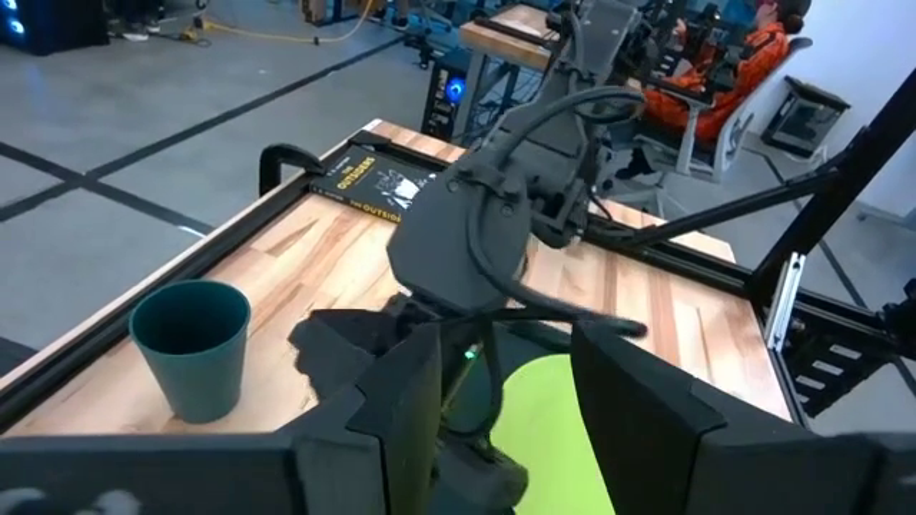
What's the biggest dimension of the dark green cup?
(A) 1.1 inches
(B) 2.2 inches
(C) 4.6 inches

C

Now find how far the dark green cup @ [189, 321] is from the black book @ [369, 180].
(A) 15.8 inches
(B) 32.8 inches

A

What depth would a depth sensor at the camera report for the black book?
(A) 57.1 inches
(B) 14.8 inches
(C) 112.1 inches
(D) 29.1 inches

D

What's the distance from my viewpoint to the dark green cup?
(A) 10.3 inches
(B) 15.3 inches

B

